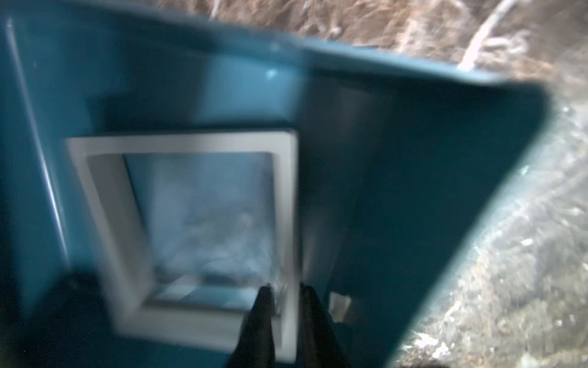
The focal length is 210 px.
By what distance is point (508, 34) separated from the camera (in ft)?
0.396

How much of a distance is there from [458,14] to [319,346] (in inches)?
7.04

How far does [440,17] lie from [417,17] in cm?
1.3

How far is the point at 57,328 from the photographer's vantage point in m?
0.138

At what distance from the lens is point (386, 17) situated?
133mm

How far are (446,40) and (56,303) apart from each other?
0.312m

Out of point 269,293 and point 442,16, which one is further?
point 442,16

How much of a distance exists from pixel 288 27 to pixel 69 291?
247 millimetres

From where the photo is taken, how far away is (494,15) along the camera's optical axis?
4.72 inches

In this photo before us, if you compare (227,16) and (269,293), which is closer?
(269,293)

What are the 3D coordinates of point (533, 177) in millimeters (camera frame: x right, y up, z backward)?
(164, 0, -138)

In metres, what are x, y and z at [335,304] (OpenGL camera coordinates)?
(0.033, -0.081, -0.142)

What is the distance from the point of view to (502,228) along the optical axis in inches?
5.96

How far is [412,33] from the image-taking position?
13.2 cm

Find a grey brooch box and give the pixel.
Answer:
(178, 143)

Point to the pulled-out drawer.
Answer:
(223, 89)

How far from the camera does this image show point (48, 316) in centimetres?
14.3

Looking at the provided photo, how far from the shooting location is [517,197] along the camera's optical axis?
0.471ft

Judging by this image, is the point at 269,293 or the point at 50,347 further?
the point at 50,347
